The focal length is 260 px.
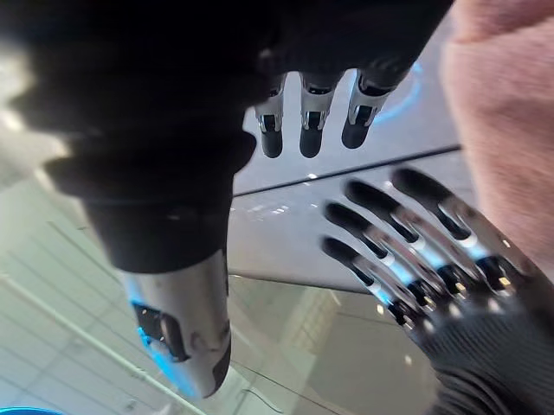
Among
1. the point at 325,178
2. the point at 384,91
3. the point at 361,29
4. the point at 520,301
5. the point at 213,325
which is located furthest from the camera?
the point at 325,178

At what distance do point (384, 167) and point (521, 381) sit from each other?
0.564 ft

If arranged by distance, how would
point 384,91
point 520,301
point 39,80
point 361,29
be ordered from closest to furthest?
point 39,80 → point 361,29 → point 384,91 → point 520,301

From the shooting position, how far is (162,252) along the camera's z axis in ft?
0.204

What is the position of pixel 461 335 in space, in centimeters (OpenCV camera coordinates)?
(12.2, 7.5, 16.3)

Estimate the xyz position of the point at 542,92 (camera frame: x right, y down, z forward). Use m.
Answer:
(0.163, -0.074, 0.150)

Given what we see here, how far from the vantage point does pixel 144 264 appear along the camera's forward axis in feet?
0.207

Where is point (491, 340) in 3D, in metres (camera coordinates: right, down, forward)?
(0.132, 0.074, 0.153)

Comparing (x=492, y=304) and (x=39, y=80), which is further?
(x=492, y=304)

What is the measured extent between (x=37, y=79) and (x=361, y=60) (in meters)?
0.069

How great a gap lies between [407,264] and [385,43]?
147 millimetres

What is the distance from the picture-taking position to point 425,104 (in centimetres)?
18.8

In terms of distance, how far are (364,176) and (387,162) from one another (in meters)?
0.028

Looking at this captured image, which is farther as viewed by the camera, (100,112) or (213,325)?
(213,325)

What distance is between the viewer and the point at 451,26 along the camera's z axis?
15.7 cm

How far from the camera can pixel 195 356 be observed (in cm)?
8.6

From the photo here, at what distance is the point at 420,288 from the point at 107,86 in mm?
195

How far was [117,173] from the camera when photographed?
0.163 ft

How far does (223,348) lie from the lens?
0.094m

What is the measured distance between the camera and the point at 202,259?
68mm

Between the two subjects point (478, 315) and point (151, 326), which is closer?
point (151, 326)

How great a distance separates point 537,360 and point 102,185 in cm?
22.0

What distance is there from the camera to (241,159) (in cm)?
6.0
